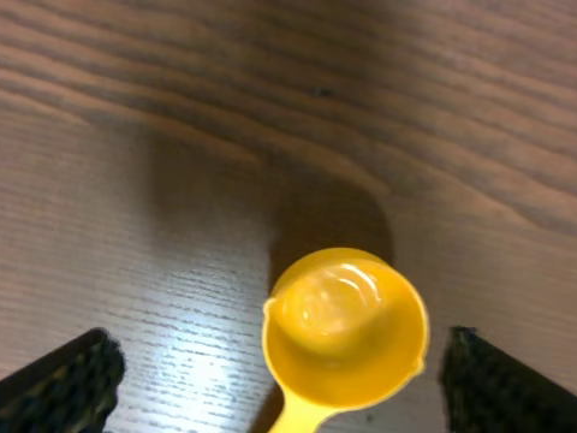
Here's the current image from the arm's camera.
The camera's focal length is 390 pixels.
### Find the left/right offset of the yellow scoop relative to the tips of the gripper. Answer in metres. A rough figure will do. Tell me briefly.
The left/right gap between the gripper fingers and the yellow scoop measures 0.03 m right.

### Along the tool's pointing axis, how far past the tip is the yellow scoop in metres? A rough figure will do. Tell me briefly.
The approach depth from the fingertips to the yellow scoop is about 0.07 m.

